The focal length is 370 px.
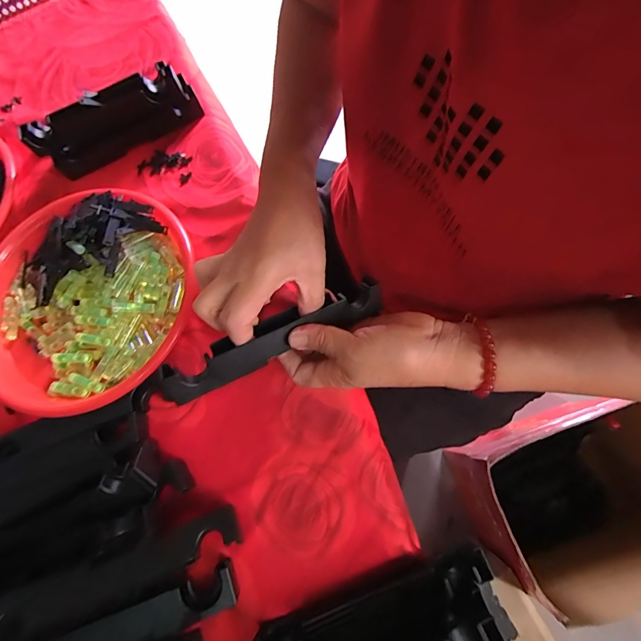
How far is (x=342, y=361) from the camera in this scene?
0.28 meters

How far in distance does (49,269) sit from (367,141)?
0.37m

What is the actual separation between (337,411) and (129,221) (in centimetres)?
31.1

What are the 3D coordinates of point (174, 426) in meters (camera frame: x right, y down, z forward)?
(-0.148, 0.108, 0.377)

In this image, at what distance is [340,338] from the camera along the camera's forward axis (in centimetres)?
28.8

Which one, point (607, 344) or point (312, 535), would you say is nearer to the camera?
point (607, 344)

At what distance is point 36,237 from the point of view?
17.54 inches

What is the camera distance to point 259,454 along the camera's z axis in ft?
1.18

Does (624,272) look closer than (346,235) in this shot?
Yes

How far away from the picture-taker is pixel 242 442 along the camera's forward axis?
366mm

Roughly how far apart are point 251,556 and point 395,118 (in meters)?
0.38

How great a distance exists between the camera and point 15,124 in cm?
54.4

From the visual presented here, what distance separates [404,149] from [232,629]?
42.1 cm

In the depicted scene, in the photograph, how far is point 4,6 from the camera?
816 mm

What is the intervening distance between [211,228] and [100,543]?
1.064ft

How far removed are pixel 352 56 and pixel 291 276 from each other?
15.5 centimetres

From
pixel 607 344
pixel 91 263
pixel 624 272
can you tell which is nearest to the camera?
pixel 624 272

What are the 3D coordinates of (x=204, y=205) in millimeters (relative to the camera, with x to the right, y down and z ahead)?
(-140, -139, 449)

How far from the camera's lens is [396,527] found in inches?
12.85

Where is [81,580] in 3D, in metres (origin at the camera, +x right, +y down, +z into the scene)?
(-0.191, 0.207, 0.296)

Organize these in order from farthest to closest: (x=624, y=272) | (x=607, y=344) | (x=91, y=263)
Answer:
(x=91, y=263) → (x=607, y=344) → (x=624, y=272)

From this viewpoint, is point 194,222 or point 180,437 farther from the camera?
point 194,222

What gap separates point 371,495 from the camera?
13.13 inches
